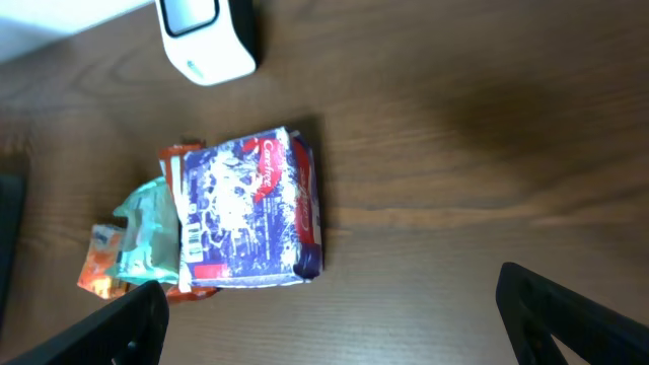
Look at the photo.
The teal packet at <149, 254> — left of the gripper or not?
Answer: Yes.
Camera view: the purple packet at <250, 224> left or right of the gripper?
Answer: Left.
Give me the depth of the teal packet at <149, 254>.
Answer: Approx. 32.3 centimetres.
